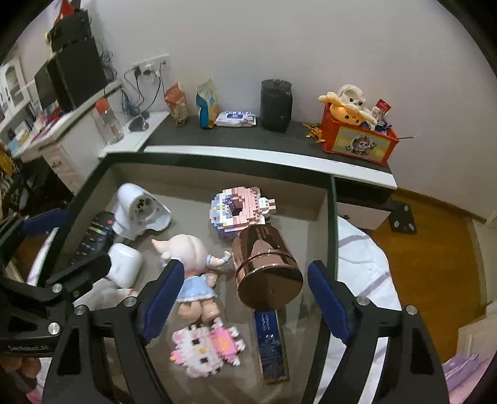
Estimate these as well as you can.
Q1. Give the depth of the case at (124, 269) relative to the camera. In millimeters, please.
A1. 152 millimeters.

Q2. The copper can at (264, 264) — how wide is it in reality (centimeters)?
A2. 4.0 centimeters.

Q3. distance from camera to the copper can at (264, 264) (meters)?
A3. 0.110 meters.

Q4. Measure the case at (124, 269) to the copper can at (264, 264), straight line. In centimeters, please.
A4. 13.6 centimeters.

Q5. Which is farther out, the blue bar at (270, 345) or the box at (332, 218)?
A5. The box.

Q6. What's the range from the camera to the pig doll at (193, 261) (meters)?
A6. 0.143 meters.

